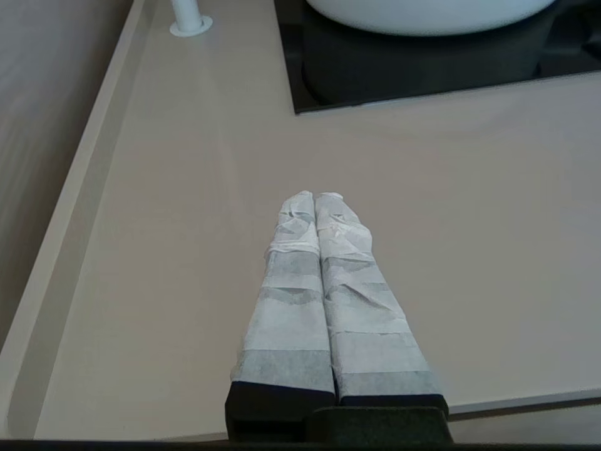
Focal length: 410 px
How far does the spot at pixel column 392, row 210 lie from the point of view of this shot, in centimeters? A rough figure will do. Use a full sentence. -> From the lens, the spot at pixel column 392, row 210 is about 31 cm away.
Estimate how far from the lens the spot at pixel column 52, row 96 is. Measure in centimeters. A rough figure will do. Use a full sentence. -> The spot at pixel column 52, row 96 sits 38 cm from the camera.
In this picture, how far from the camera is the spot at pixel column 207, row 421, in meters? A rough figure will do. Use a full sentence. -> In this image, the depth of the spot at pixel column 207, row 421 is roughly 0.23 m.
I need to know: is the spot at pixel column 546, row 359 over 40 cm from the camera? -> no
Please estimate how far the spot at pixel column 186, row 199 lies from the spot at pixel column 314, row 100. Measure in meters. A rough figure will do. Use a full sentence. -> The real-world distance between the spot at pixel column 186, row 199 and the spot at pixel column 314, row 100 is approximately 0.16 m.
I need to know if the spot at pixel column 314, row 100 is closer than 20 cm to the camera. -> no
